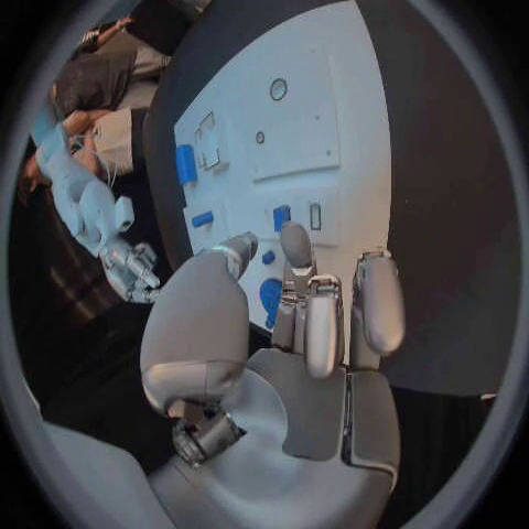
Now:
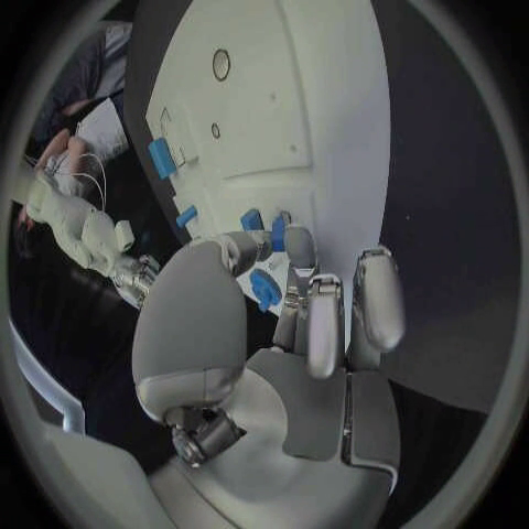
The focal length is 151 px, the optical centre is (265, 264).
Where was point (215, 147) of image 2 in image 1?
[255, 151]
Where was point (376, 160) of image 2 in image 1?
[382, 161]
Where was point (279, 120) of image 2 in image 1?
[319, 133]
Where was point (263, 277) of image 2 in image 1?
[276, 285]
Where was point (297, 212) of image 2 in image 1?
[324, 207]
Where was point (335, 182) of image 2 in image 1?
[356, 179]
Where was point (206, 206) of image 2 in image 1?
[223, 211]
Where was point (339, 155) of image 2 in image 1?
[359, 160]
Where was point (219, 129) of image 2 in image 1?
[265, 136]
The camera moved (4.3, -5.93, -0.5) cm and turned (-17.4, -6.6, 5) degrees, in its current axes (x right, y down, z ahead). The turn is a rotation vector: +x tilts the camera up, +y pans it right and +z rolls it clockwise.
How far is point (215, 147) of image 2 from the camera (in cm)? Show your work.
Match in image 1: (255, 151)
Lens distortion: too large to triangulate
Depth: about 12.9 cm
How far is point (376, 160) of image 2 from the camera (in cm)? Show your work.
Match in image 1: (382, 161)
Lens distortion: too large to triangulate
Depth: about 6.3 cm
